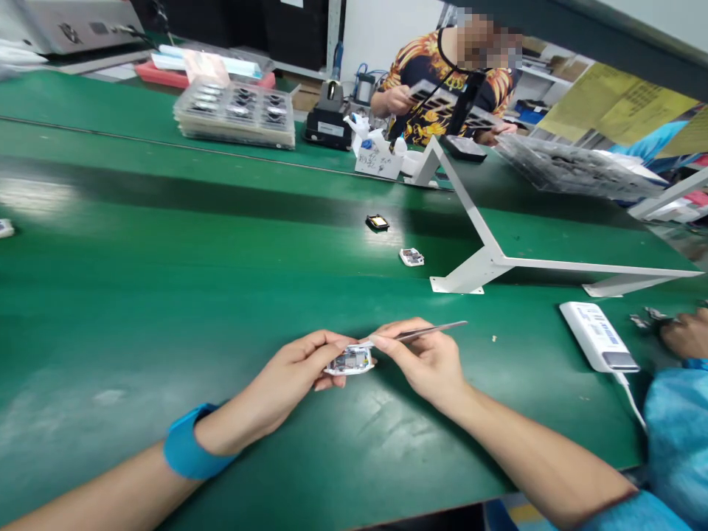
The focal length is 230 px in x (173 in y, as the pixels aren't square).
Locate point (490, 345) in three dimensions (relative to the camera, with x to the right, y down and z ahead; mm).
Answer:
(208, 162, 327)

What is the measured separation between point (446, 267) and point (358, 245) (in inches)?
6.86

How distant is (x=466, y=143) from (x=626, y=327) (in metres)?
0.60

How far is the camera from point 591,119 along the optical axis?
0.42 m

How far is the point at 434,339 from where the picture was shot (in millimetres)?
225

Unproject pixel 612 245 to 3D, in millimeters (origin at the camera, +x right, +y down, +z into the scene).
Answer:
(415, -43, 316)

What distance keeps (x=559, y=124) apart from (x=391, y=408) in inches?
28.63

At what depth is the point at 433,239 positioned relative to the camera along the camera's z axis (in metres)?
0.48

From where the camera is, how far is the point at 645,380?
31.7 centimetres

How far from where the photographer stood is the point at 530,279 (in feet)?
1.39

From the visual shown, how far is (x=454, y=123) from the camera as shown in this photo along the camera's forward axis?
514mm

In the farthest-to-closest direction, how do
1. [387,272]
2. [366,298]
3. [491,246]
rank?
[387,272] > [366,298] > [491,246]

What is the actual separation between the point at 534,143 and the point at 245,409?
0.74m

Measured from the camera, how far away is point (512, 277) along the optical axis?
0.42 m

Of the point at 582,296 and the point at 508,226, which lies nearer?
the point at 508,226

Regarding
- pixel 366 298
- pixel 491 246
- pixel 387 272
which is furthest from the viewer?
pixel 387 272

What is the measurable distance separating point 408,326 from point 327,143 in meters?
0.70

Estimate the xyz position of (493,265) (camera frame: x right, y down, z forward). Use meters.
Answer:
(0.181, 0.000, 0.280)

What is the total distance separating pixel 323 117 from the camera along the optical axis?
614 mm

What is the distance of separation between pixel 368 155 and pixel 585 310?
623 mm

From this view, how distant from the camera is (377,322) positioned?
33.5cm

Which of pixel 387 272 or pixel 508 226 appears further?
pixel 387 272
